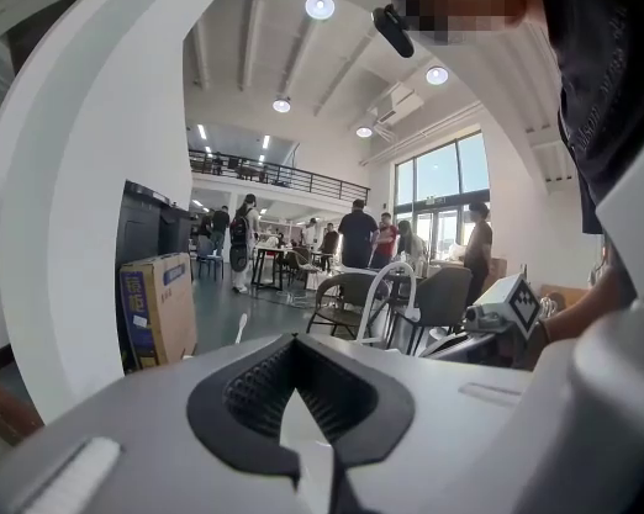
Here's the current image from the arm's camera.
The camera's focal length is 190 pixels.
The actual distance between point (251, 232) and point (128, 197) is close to 211 centimeters.
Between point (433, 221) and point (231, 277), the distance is 571 centimeters.
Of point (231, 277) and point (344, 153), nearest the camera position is point (231, 277).
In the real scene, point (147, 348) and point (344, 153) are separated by 748 centimeters, point to point.
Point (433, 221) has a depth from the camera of 522 centimeters.
